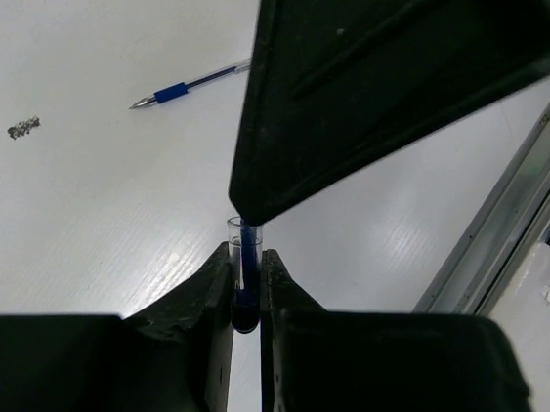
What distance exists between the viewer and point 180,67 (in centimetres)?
35.1

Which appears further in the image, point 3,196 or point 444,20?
point 3,196

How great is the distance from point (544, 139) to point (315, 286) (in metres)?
0.283

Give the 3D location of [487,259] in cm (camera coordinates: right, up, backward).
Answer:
(20.9, -5.2, -38.0)

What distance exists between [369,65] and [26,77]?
35.8 cm

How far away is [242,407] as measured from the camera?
337mm

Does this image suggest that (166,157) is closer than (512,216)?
Yes

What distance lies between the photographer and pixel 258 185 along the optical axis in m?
0.096

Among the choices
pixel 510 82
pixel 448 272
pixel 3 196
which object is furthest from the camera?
pixel 448 272

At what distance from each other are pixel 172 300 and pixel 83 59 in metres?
0.331

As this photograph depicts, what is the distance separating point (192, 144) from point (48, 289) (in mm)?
178

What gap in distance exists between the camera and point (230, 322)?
0.392ft

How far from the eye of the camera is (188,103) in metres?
0.350

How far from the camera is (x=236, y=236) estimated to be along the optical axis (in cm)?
11.3

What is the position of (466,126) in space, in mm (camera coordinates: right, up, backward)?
(189, 79, -383)

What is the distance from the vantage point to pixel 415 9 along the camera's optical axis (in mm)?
71

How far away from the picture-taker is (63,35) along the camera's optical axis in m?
0.340

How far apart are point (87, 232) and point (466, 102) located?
1.081 ft

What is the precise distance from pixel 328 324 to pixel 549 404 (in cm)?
46.1

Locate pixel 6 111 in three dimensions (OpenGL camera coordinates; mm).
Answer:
(-237, 83, -329)

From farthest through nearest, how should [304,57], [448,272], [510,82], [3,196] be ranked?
1. [448,272]
2. [3,196]
3. [304,57]
4. [510,82]

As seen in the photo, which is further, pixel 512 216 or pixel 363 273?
pixel 512 216

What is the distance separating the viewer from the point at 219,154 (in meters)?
0.350
